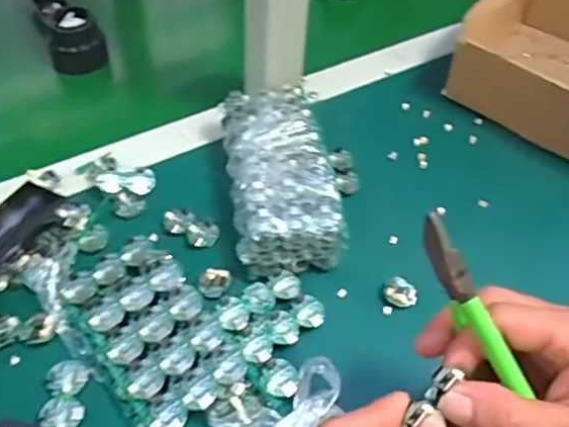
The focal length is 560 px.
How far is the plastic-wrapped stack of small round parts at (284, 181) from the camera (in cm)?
47.6
